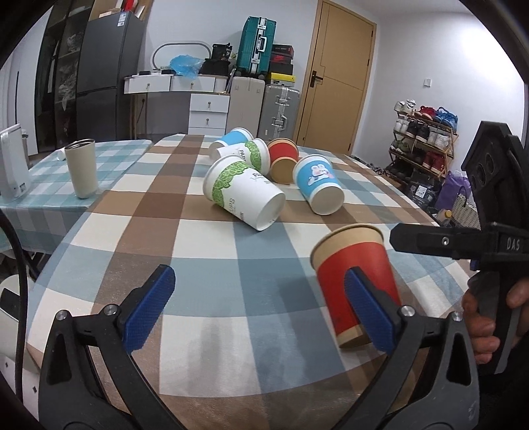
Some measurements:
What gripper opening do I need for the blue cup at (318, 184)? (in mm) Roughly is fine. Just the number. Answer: 68
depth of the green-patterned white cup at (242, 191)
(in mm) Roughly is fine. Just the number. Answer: 253
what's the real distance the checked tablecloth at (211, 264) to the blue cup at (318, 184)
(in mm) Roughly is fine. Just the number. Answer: 210
